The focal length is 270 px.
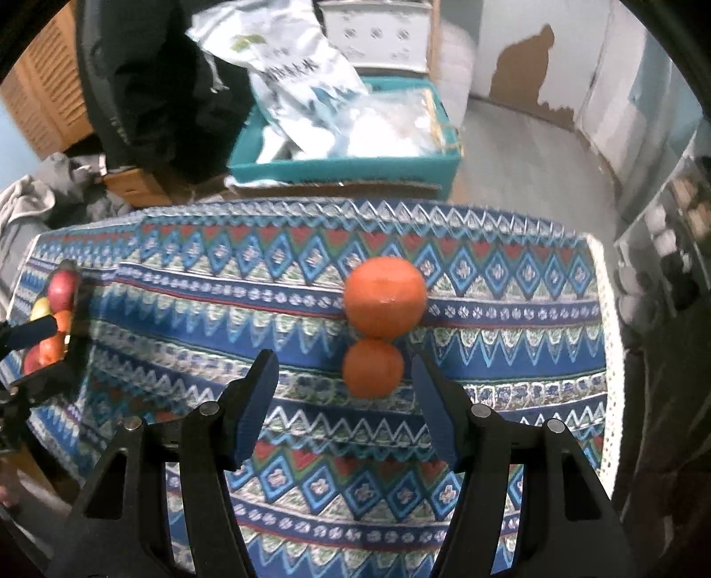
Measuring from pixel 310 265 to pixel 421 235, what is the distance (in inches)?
4.36

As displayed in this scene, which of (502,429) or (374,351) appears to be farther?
(374,351)

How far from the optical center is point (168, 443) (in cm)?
6.0

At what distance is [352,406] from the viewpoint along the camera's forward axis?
21.4 cm

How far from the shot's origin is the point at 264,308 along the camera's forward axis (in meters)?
0.254

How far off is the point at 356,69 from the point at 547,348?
23.95 inches

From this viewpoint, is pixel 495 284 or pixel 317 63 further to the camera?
pixel 317 63

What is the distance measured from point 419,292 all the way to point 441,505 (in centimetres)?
18.1

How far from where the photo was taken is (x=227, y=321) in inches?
9.85

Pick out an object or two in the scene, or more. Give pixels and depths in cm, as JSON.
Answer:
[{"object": "small orange", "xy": [373, 368], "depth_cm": 18.7}]

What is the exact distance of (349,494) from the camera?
176 mm

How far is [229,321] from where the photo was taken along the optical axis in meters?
0.250

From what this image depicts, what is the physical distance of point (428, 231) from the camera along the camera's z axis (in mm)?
255

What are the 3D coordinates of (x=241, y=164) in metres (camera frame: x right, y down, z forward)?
(-0.152, -0.183, 0.359)

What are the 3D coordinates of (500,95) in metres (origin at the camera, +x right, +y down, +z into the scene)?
(0.816, -1.001, 0.994)

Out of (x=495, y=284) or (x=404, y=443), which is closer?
(x=404, y=443)

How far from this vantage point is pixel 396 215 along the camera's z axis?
26.1 centimetres

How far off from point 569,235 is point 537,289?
8.3 centimetres
